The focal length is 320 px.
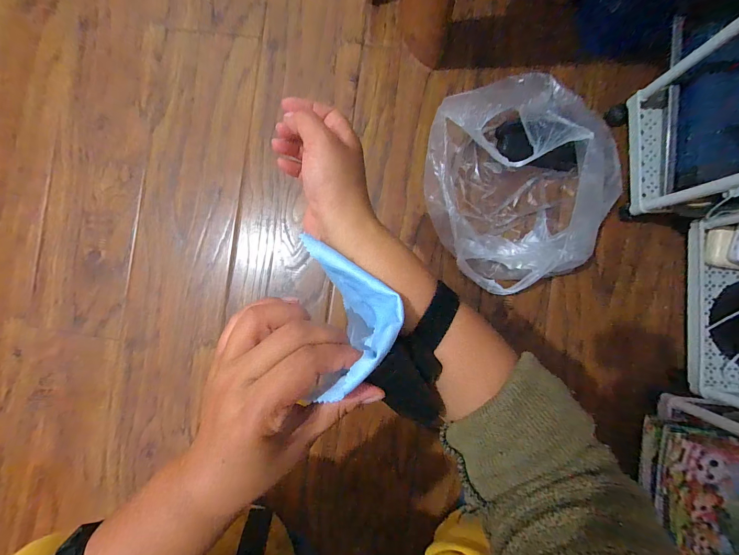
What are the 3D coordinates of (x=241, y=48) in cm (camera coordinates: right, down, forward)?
(-25.1, -44.8, 63.2)

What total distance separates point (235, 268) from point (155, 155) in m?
0.278

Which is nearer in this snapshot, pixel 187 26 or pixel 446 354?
pixel 446 354

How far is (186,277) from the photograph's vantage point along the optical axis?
0.626 m

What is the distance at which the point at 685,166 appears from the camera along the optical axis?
0.473m

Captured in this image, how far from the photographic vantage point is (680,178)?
18.92 inches

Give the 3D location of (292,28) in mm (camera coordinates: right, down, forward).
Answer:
(-149, -483, 625)

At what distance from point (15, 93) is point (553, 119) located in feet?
3.357

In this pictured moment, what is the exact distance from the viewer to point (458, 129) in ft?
1.834

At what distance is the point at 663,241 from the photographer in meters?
0.553

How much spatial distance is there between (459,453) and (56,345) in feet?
2.623

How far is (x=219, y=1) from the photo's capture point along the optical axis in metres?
0.635

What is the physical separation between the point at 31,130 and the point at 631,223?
1.172 meters

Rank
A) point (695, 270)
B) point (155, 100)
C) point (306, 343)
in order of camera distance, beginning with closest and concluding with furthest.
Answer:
point (306, 343) < point (695, 270) < point (155, 100)

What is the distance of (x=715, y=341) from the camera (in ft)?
1.751

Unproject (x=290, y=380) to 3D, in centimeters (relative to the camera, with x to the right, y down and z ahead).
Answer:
(-4.3, 5.6, 17.6)

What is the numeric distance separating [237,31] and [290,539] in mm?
958

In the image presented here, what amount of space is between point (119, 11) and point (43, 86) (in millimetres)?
221

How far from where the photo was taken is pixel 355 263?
240mm

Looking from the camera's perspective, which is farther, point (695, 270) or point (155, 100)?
point (155, 100)

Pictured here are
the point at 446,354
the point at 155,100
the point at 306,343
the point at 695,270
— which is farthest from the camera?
the point at 155,100

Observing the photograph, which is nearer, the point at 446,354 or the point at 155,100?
the point at 446,354

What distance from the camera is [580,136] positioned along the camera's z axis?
438 millimetres
